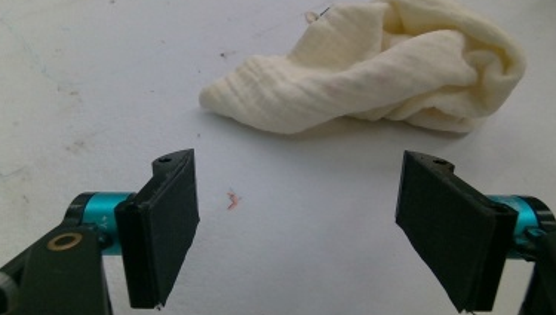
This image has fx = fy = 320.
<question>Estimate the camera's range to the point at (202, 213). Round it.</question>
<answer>17 centimeters</answer>
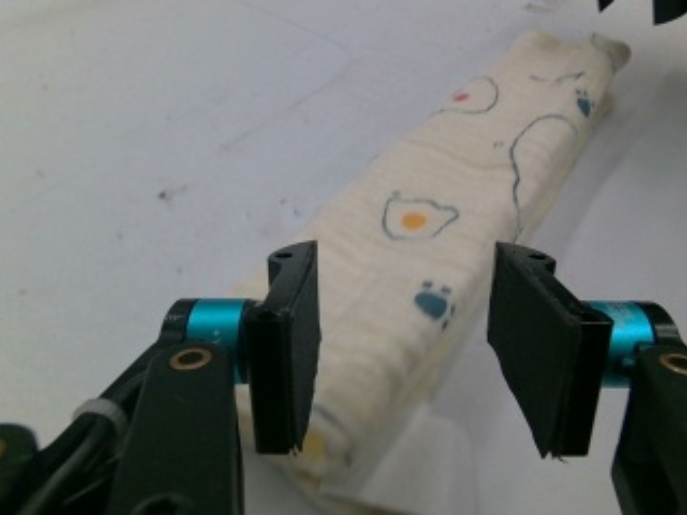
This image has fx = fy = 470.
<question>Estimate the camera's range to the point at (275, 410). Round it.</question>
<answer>8 centimeters</answer>
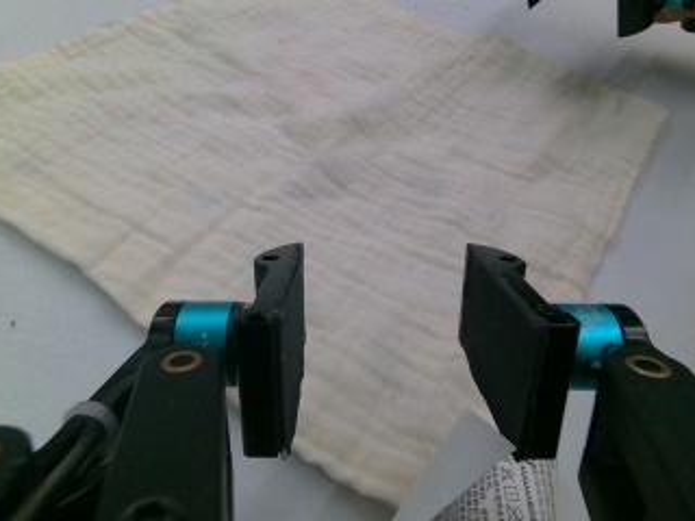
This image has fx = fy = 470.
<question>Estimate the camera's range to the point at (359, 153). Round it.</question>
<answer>23 centimeters</answer>
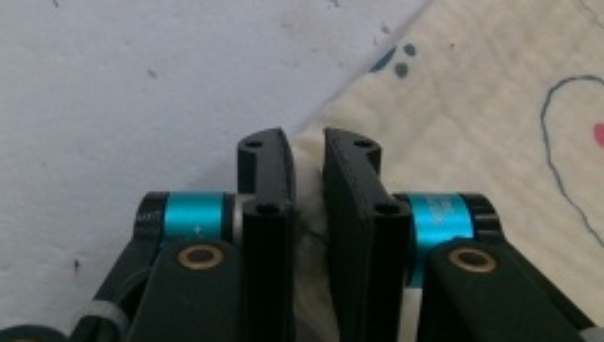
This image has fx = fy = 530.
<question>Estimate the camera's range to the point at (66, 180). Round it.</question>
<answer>11 centimeters</answer>
